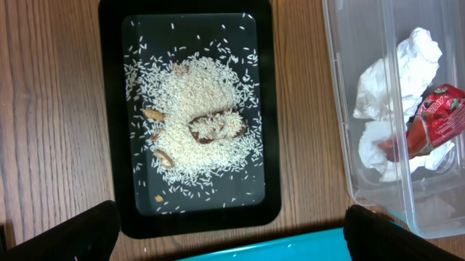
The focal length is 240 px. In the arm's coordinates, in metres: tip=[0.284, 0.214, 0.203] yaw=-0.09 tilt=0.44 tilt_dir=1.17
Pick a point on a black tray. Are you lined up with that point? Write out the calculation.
Black tray: pixel (254, 209)
Going straight down, the gripper lands at: (209, 152)
Error right in the image ≈ 0.060 m
Error up in the image ≈ -0.077 m
Image right, in the arm's axes = (cos(yaw), sin(yaw)) = (cos(-0.09), sin(-0.09)) = (0.996, -0.090)
Image up, in the arm's axes = (-sin(yaw), cos(yaw)) = (0.090, 0.996)
Move = error right * image right + error up * image up = 0.060 * (0.996, -0.090) + (-0.077) * (0.090, 0.996) = (0.053, -0.082) m
Goal = tip + move = (0.284, 0.214) + (0.053, -0.082) = (0.337, 0.132) m
Length of the move = sqrt(0.053^2 + (-0.082)^2) = 0.098 m
Lined up (within 0.02 m)? 0.098 >= 0.02, so no
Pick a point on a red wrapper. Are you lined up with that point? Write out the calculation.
Red wrapper: pixel (438, 125)
Going straight down, the gripper lands at: (209, 152)
Error right in the image ≈ 0.292 m
Error up in the image ≈ 0.037 m
Image right, in the arm's axes = (cos(yaw), sin(yaw)) = (cos(-0.09), sin(-0.09)) = (0.996, -0.090)
Image up, in the arm's axes = (-sin(yaw), cos(yaw)) = (0.090, 0.996)
Move = error right * image right + error up * image up = 0.292 * (0.996, -0.090) + 0.037 * (0.090, 0.996) = (0.294, 0.011) m
Goal = tip + move = (0.284, 0.214) + (0.294, 0.011) = (0.578, 0.225) m
Length of the move = sqrt(0.294^2 + 0.011^2) = 0.294 m
Lined up (within 0.02 m)? 0.294 >= 0.02, so no
